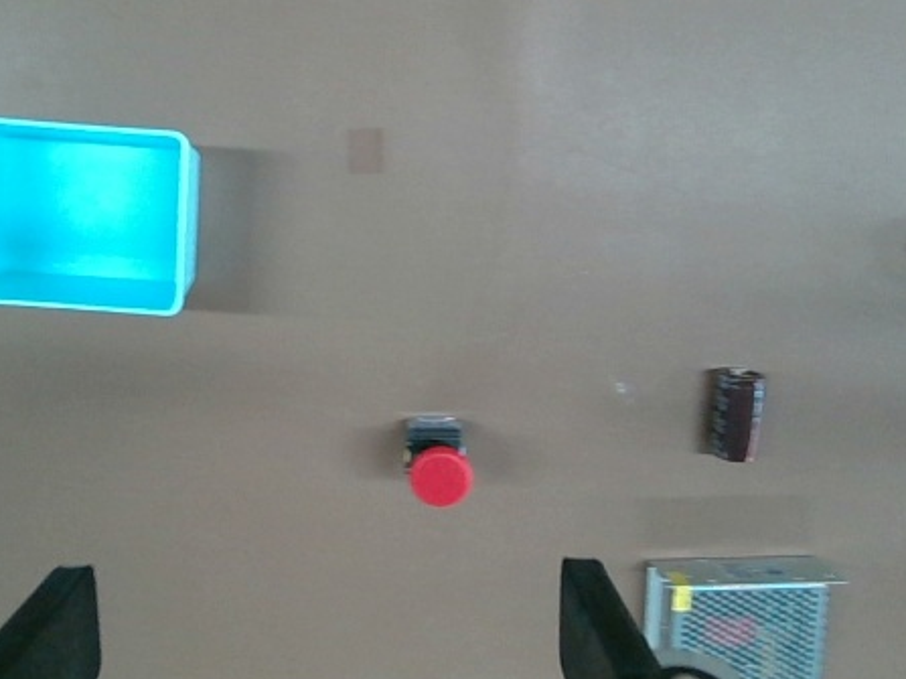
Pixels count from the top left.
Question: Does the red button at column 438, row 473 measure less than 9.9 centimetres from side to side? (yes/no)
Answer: Yes.

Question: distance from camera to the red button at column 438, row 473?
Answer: 497 millimetres.

